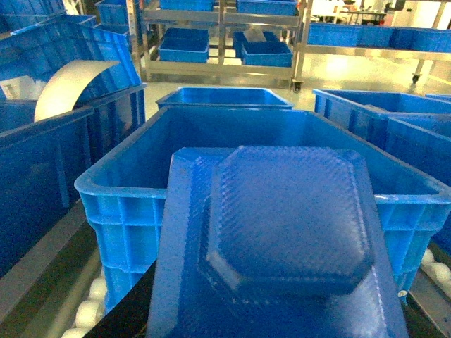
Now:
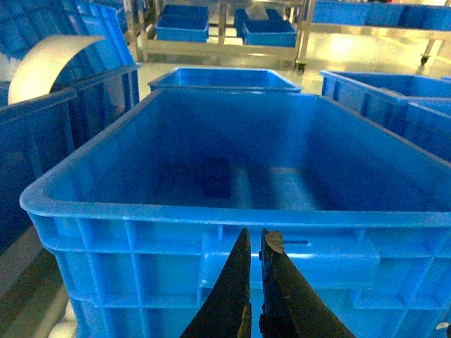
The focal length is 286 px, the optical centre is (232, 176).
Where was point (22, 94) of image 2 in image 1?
[47, 111]
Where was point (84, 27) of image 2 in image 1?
[99, 52]
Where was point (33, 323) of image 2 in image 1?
[63, 301]
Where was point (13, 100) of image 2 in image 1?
[39, 117]
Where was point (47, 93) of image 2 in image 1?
[70, 110]
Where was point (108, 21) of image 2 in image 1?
[119, 46]
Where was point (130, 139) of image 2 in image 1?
[144, 148]
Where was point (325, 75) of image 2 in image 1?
[317, 93]
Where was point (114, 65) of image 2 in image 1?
[124, 85]
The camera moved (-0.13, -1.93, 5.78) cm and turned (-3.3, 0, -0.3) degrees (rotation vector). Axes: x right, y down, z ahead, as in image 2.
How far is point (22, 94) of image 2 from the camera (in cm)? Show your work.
Same point in image 1: (47, 111)
Lens distortion: small
With the camera's turn undone = (47, 111) rotated by (3.3, 0, 0.3) degrees = (45, 92)
Disparity in x = 45 - 22 = 23 px
Pixels from centre = 45 - 232 = -187 px
Depth = (focal length * move right - pixels from centre * move ahead) / disparity = (286 * (-0.13) - (-187) * 5.78) / 23 = (-37.18 - (-1080.86)) / 23 = 1043.68 / 23 = 45.4 cm
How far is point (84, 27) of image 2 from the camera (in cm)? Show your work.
Same point in image 1: (99, 52)
Lens distortion: small
With the camera's turn undone = (99, 52) rotated by (3.3, 0, 0.3) degrees = (96, 31)
Disparity in x = 96 - 84 = 12 px
Pixels from centre = 96 - 232 = -136 px
Depth = (focal length * move right - pixels from centre * move ahead) / disparity = (286 * (-0.13) - (-136) * 5.78) / 12 = (-37.18 - (-786.08)) / 12 = 748.9 / 12 = 62.4 cm
